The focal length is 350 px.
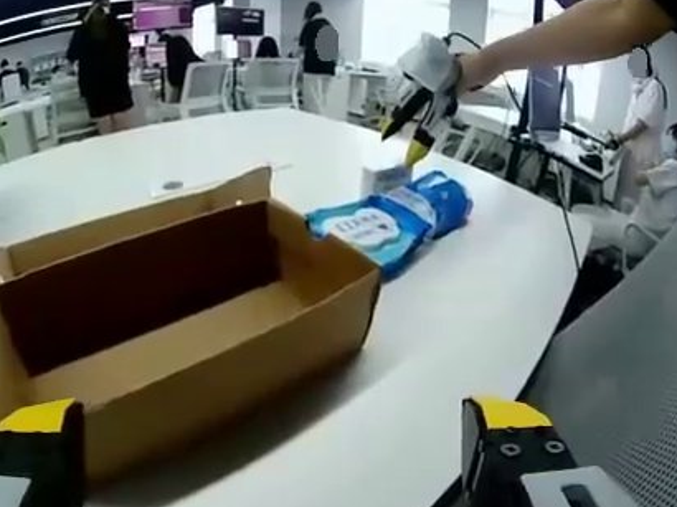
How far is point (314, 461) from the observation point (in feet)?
0.702

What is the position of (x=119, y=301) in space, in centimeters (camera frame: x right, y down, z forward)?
(-19.2, 4.4, 26.3)

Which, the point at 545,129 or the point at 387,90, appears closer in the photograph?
the point at 545,129

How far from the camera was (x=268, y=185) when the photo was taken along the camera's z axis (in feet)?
1.157

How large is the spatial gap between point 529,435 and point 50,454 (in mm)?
132

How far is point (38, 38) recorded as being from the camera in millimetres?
3479

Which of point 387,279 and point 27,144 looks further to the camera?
point 27,144

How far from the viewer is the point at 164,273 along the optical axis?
290 mm

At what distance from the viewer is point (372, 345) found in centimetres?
31.7

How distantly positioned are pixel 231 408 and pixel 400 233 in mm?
309

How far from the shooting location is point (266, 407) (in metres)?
0.239

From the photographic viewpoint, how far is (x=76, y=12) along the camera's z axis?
3736 mm

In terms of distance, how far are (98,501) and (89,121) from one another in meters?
3.229

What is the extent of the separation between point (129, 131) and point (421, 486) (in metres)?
1.161

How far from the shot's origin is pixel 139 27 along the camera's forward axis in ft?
7.871

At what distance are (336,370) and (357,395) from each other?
1.20 inches

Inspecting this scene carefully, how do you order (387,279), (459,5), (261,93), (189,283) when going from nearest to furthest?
1. (189,283)
2. (387,279)
3. (261,93)
4. (459,5)

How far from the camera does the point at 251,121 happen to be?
1.053 m

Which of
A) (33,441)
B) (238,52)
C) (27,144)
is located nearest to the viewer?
(33,441)

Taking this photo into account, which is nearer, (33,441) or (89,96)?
(33,441)

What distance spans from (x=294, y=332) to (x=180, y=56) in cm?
285.8

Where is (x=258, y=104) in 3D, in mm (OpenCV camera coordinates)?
(-750, -1475, 3168)

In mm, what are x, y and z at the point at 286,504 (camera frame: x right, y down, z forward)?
(-26, 164, 183)
